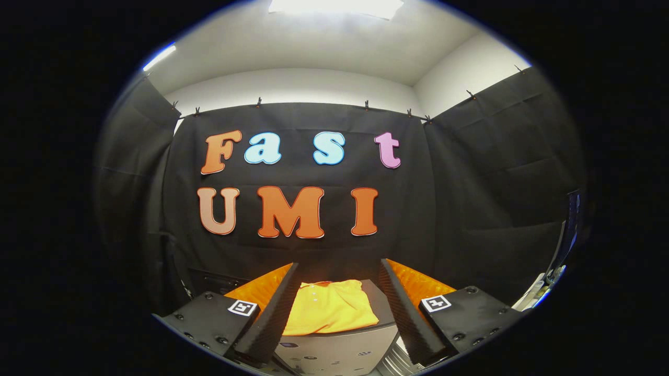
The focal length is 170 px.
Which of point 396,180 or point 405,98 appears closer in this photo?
point 396,180

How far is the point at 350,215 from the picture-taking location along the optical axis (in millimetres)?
972

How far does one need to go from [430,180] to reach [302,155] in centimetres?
92.1

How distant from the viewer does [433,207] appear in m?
1.08

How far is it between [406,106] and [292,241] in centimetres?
215.6

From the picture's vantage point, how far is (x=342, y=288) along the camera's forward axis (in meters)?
0.48

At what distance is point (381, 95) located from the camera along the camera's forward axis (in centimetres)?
174.7

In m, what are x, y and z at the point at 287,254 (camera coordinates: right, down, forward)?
(-0.297, 0.416, 0.865)

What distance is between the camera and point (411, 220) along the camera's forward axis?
3.394 feet

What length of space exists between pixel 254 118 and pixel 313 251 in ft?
3.56

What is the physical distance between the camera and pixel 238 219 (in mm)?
846

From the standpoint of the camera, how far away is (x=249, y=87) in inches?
55.98

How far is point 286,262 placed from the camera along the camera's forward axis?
85.5 cm

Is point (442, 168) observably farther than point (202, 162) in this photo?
Yes

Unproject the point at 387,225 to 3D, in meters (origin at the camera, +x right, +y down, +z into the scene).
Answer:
(0.296, 0.249, 1.001)

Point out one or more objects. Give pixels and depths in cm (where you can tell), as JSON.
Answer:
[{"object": "square marker tag", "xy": [243, 307]}, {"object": "folded yellow shirt", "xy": [332, 308], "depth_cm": 36.1}, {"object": "bright light panel", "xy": [334, 6]}, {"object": "washing machine", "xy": [334, 353]}, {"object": "pale ceiling", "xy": [324, 47]}]

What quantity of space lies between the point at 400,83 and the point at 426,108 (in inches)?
26.78

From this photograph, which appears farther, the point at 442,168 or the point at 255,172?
the point at 442,168
